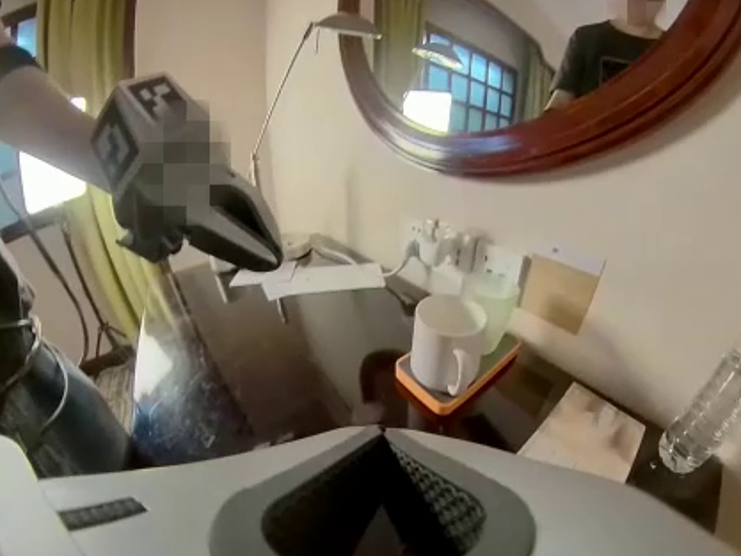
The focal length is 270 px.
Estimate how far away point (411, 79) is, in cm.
43.1
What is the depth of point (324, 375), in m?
0.36
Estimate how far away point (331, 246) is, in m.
0.81
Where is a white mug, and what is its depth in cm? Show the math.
Location: (448, 322)
Opposite edges: (439, 391), (454, 297)
Size in pixels = √((454 - 439)² + (391 - 297)²) = 95 px
Real size ≈ 11.8 cm
Distance = focal length × real size / size in pixels = 270 × 11.8 / 95 = 33.5 cm
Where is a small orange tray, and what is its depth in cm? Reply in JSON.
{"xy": [434, 400], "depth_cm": 30.4}
